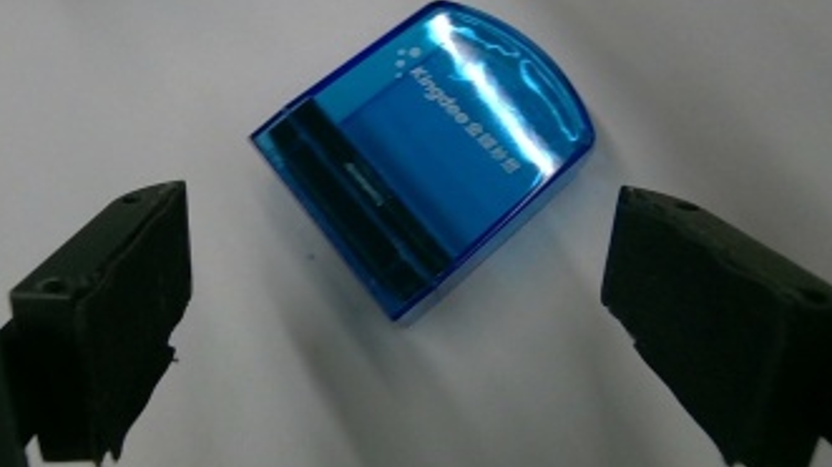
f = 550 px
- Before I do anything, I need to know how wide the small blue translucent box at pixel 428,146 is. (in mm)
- About 58 mm
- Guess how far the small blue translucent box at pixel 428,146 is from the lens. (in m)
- About 0.112 m
